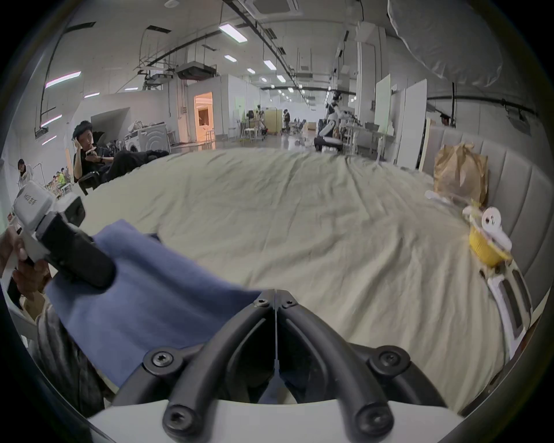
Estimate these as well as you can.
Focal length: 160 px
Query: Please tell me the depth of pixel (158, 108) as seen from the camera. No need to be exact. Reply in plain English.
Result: 15 feet from the camera.
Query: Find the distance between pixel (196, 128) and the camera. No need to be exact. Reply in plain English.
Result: It's 19 feet away.
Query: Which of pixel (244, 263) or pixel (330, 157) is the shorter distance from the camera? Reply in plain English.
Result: I'd say pixel (244, 263).
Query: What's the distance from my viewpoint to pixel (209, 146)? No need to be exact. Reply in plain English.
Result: Maybe 16 feet.
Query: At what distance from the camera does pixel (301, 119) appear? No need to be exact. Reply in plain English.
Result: Pixel (301, 119) sits about 19 feet away.
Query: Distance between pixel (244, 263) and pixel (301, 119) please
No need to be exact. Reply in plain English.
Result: About 24 feet, straight-line.
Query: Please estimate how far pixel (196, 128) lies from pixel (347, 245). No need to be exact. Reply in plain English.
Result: 26 feet or so.
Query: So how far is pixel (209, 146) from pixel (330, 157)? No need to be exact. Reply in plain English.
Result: About 18 feet.
